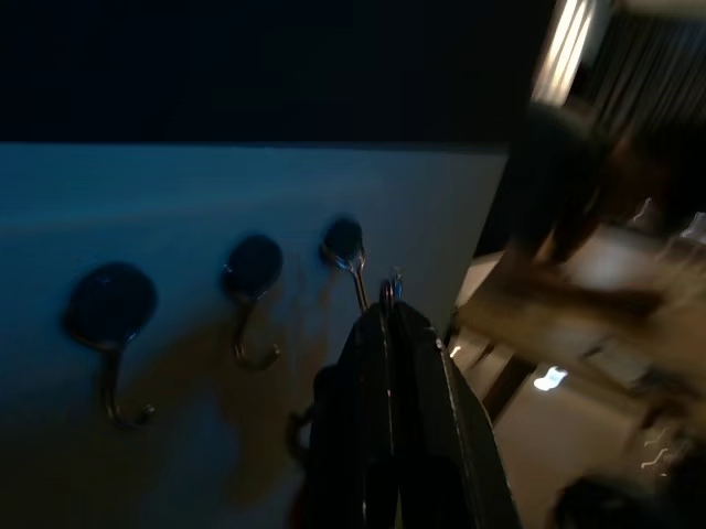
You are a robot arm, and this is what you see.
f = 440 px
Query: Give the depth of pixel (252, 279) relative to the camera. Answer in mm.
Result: about 124 mm
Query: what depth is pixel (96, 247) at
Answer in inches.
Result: about 3.5 in
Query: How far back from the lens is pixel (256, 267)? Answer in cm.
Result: about 12.4 cm
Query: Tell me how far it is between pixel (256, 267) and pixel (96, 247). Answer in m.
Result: about 0.043 m
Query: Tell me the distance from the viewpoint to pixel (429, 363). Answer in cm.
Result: about 8.3 cm
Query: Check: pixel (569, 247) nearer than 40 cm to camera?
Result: nope
